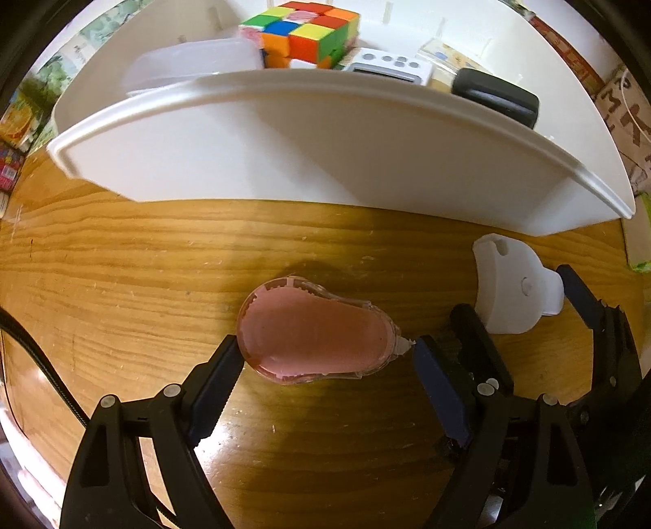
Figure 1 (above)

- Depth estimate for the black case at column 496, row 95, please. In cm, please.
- About 9.2cm
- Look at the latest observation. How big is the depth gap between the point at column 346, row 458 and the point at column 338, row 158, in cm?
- About 3.2cm
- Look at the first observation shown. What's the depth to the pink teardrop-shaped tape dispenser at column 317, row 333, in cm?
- About 10.2cm
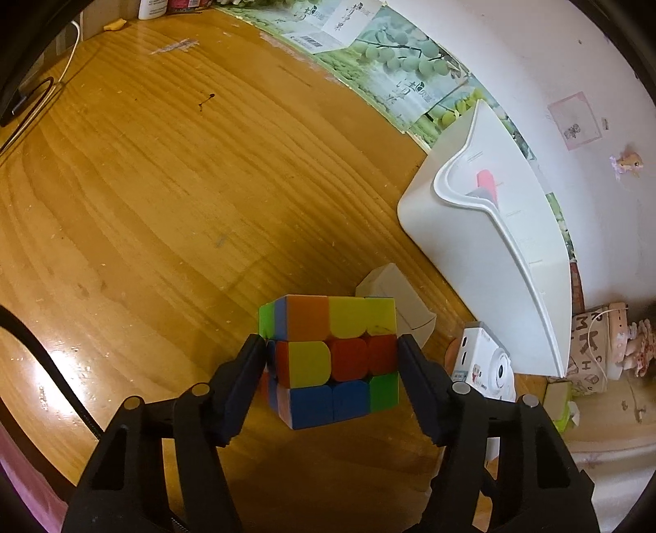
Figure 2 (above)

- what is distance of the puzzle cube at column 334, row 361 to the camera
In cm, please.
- About 9.6cm
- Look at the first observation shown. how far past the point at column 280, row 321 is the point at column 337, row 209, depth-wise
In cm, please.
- About 2.6cm
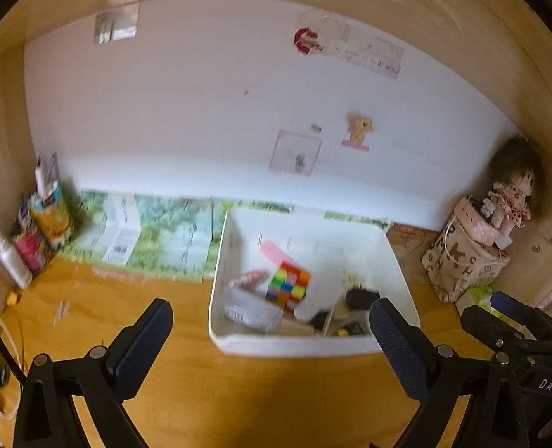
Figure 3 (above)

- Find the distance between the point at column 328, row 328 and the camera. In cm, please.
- About 34.8cm
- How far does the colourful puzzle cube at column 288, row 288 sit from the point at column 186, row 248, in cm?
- About 21.7cm
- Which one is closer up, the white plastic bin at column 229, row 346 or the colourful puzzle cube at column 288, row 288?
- The white plastic bin
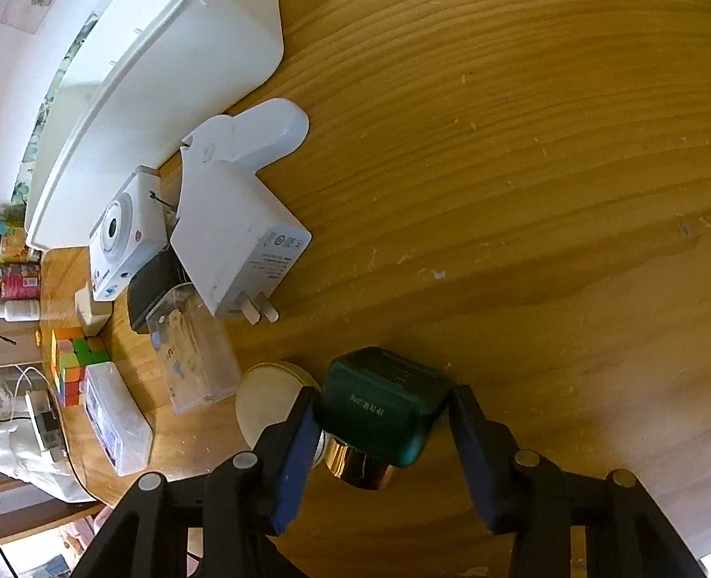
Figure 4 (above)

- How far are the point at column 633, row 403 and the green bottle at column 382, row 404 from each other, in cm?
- About 9.8cm
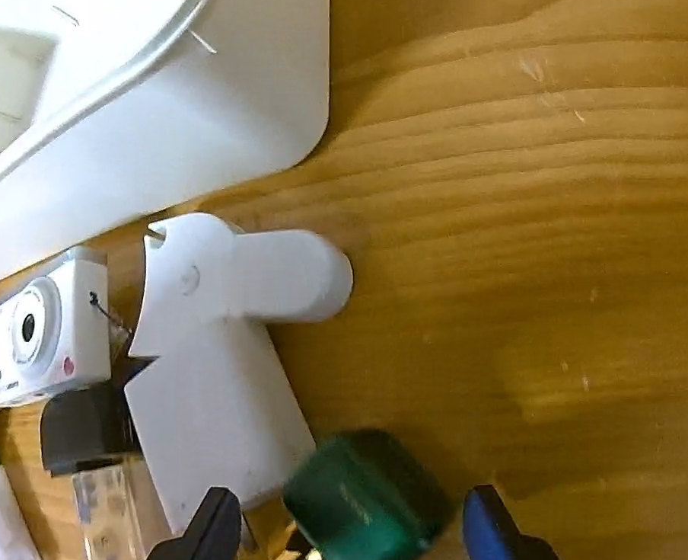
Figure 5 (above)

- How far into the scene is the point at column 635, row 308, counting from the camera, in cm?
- About 11.7cm
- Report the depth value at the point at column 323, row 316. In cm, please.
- About 15.2cm
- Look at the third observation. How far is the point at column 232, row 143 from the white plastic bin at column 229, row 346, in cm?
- About 29.4cm
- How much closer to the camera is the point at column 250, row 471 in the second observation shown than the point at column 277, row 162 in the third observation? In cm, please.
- 26.5cm
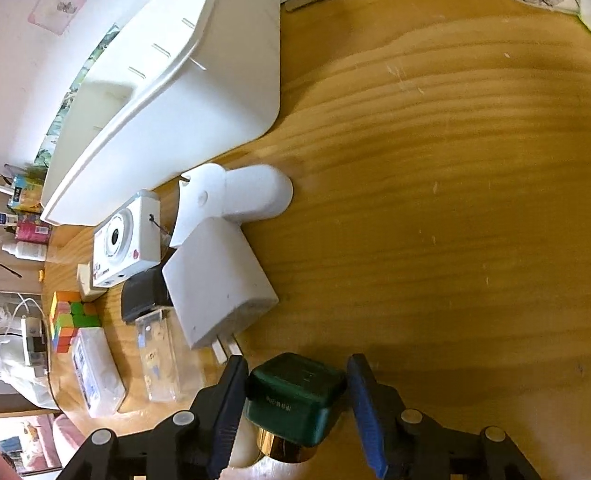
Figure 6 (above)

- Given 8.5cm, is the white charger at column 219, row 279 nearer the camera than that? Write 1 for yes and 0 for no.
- 0
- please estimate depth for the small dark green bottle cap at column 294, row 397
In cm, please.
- About 9.4cm
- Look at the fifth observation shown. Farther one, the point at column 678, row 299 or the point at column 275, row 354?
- The point at column 275, row 354
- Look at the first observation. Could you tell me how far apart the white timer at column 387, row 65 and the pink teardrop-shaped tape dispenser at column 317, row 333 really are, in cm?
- About 15.2cm
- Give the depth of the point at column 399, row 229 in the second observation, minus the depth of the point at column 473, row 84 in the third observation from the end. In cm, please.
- 8.8cm
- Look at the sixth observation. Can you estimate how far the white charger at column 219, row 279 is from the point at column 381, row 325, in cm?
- About 8.1cm
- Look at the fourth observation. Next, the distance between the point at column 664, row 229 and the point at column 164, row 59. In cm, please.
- About 23.0cm
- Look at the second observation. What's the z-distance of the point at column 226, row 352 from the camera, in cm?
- About 12.7cm
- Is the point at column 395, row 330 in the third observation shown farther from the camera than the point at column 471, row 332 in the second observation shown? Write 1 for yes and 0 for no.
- 0
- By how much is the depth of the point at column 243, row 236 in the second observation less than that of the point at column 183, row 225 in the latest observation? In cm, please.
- 3.1cm
